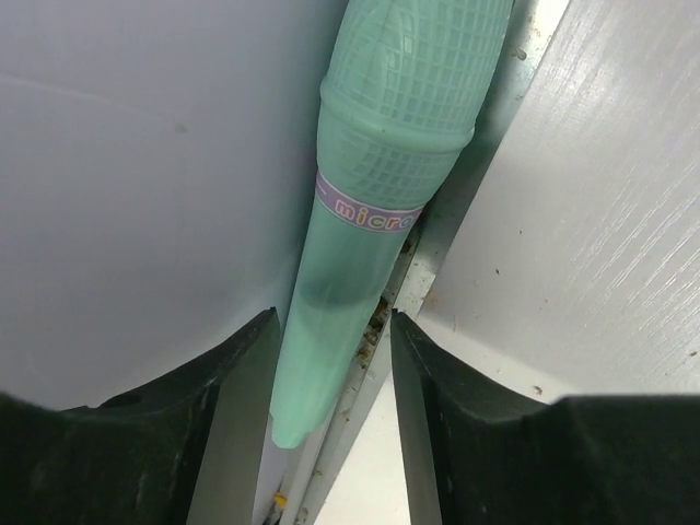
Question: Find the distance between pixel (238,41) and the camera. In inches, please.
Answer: The depth is 4 inches.

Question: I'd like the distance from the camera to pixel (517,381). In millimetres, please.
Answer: 145 millimetres, roughly.

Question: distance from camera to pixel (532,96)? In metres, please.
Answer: Approximately 0.11 metres.

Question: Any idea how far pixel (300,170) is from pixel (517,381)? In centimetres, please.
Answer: Best guess: 10 centimetres.

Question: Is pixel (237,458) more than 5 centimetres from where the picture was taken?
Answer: yes

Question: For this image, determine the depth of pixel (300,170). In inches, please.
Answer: About 5 inches.

